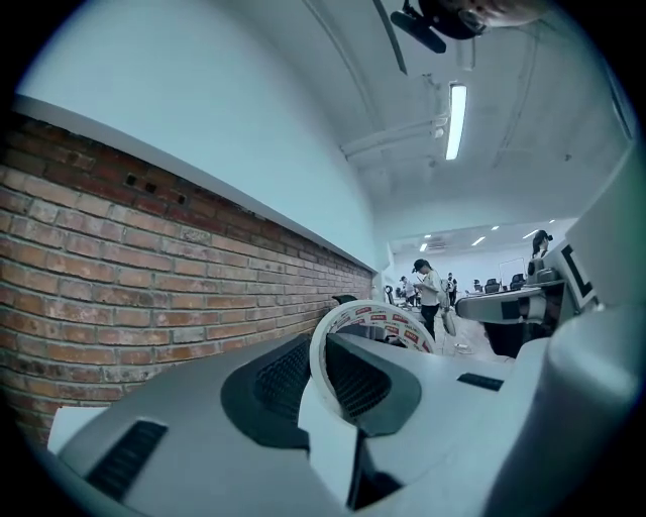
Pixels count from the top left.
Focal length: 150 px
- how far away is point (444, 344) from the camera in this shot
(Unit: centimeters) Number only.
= 217.1
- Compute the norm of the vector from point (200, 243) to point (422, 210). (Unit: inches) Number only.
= 145.6
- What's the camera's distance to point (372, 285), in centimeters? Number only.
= 305.2
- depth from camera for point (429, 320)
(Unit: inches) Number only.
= 73.1
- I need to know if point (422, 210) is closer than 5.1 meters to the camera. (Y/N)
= Y
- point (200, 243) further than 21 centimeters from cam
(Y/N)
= Y
